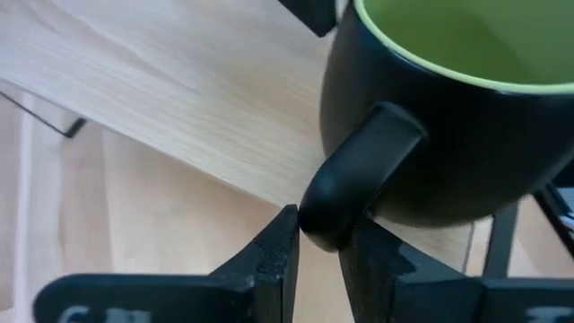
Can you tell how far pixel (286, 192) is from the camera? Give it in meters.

0.188 m.

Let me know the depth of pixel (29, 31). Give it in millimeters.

227 mm.

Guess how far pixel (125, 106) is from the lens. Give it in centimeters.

20.6 cm.

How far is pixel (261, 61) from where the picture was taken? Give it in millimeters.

227 mm.

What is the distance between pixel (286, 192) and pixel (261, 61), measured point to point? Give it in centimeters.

10.8 cm.

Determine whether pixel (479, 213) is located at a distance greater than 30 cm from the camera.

No.

